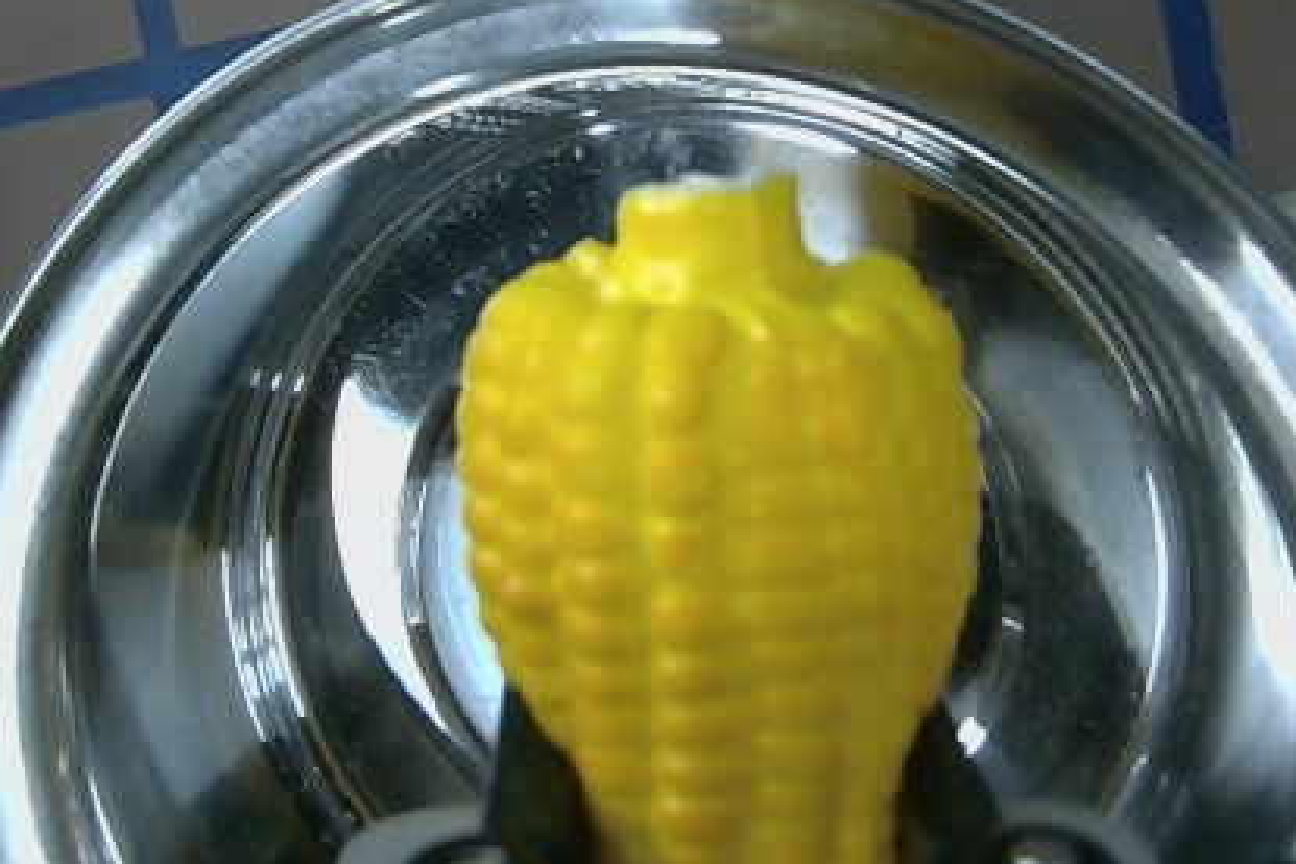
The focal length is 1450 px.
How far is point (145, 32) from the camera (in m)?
0.366
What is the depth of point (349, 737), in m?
0.299
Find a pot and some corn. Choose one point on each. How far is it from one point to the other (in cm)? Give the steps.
Pot: pixel (1238, 624), depth ≈ 23.3 cm
Corn: pixel (715, 427), depth ≈ 12.6 cm
Gap in the image plane ≈ 10.3 cm
Depth gap = 23.3 - 12.6 = 10.7 cm
Straight-line distance = √(gap in the image plane² + depth gap²) = √(10.3² + 10.7²) = 14.9 cm
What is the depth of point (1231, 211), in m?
0.200
